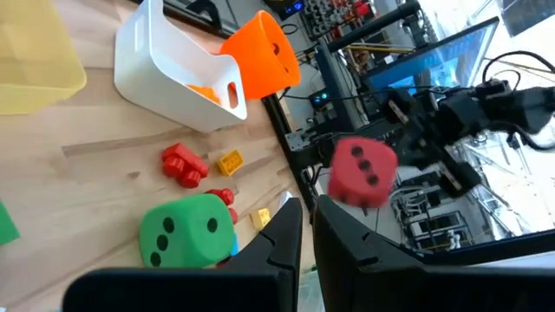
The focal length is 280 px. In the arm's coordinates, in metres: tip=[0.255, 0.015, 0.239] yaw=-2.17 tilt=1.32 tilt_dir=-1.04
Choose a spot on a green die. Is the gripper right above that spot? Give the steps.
Green die: pixel (186, 241)
Going straight down, the gripper lands at: (5, 301)
Gap right in the picture ≈ 0.093 m
Gap up in the picture ≈ 0.067 m
Picture right, in the arm's axes = (cos(yaw), sin(yaw)) = (cos(-2.17), sin(-2.17)) = (-0.564, -0.826)
Picture up, in the arm's axes = (-sin(yaw), cos(yaw)) = (0.826, -0.564)
Move = gap right · picture right + gap up · picture up = 0.093 · (-0.564, -0.826) + 0.067 · (0.826, -0.564) = (0.003, -0.115) m
Target = tip + move = (0.255, 0.015) + (0.003, -0.115) = (0.258, -0.100) m
Length of the move = √(0.003² + (-0.115)²) = 0.115 m
Lined up (within 0.02 m)? 0.115 ≥ 0.02, so no
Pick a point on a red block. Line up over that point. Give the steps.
Red block: pixel (178, 151)
Going straight down, the gripper lands at: (5, 301)
Gap right in the picture ≈ 0.080 m
Gap up in the picture ≈ 0.201 m
Picture right, in the arm's axes = (cos(yaw), sin(yaw)) = (cos(-2.17), sin(-2.17)) = (-0.564, -0.826)
Picture up, in the arm's axes = (-sin(yaw), cos(yaw)) = (0.826, -0.564)
Move = gap right · picture right + gap up · picture up = 0.080 · (-0.564, -0.826) + 0.201 · (0.826, -0.564) = (0.121, -0.179) m
Target = tip + move = (0.255, 0.015) + (0.121, -0.179) = (0.376, -0.164) m
Length of the move = √(0.121² + (-0.179)²) = 0.216 m
Lined up to begin with (within 0.02 m)? 0.216 ≥ 0.02, so no
